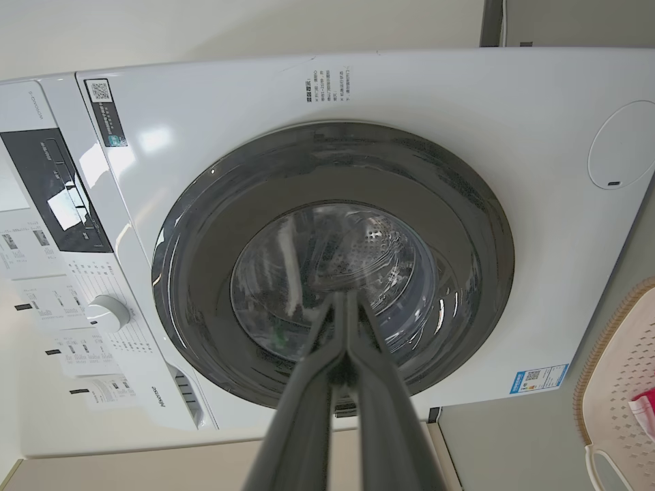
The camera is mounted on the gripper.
In camera coordinates, the spot at [154, 171] has a depth of 42.2 centimetres.
Between the spot at [26, 26] and the spot at [516, 327], the one closer to the camera is the spot at [516, 327].
In the depth comparison of the spot at [619, 91] and the spot at [157, 408], the closer one is the spot at [619, 91].
In camera coordinates, the spot at [41, 56] has a depth of 71.8 centimetres.
The distance between the lens and the spot at [601, 228] is 47.9 centimetres.
The vector from the spot at [601, 228] to the spot at [41, 56] has a length of 106.0 centimetres.
